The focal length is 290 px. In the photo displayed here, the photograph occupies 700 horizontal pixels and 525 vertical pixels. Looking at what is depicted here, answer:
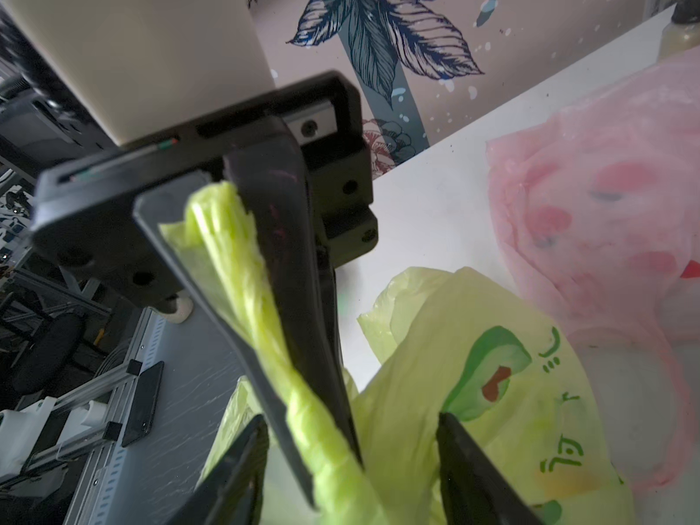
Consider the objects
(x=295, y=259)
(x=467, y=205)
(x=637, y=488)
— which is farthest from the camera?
(x=467, y=205)

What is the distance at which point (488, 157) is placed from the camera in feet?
1.530

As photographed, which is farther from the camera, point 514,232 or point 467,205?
point 467,205

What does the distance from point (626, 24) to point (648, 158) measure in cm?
38.6

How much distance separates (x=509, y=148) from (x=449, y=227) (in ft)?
0.458

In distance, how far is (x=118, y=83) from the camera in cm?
7.8

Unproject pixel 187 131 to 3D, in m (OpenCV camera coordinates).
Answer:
(-0.050, -0.038, 0.090)

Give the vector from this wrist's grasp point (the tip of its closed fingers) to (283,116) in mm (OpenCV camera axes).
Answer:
(-23, -96, 3)

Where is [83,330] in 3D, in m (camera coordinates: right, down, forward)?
(-1.280, 0.305, 1.416)

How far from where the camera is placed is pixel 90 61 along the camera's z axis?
0.237ft

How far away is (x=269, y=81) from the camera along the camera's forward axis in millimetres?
97

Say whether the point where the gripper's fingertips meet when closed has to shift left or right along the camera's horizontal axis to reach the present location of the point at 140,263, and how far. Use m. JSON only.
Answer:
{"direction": "left", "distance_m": 0.066}

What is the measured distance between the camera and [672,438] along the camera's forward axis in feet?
0.811

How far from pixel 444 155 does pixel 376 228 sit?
0.500 meters

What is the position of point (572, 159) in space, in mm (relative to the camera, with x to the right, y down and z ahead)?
(320, -137, 421)

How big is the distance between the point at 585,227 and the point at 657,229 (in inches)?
2.52

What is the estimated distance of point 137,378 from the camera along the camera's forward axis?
0.657 metres

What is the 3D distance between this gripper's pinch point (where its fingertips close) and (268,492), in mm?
34

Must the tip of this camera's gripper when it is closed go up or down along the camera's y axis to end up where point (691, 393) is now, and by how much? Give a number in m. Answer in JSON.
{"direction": "down", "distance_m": 0.056}

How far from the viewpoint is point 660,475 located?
23.9cm

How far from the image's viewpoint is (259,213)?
73 millimetres

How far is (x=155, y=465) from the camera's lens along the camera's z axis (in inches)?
19.80

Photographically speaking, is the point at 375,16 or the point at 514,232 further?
the point at 375,16

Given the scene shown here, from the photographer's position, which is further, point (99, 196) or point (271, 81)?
point (271, 81)

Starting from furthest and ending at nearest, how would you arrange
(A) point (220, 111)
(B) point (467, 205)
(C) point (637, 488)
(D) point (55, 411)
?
1. (D) point (55, 411)
2. (B) point (467, 205)
3. (C) point (637, 488)
4. (A) point (220, 111)

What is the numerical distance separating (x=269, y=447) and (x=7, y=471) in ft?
3.161

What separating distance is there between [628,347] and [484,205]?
0.245m
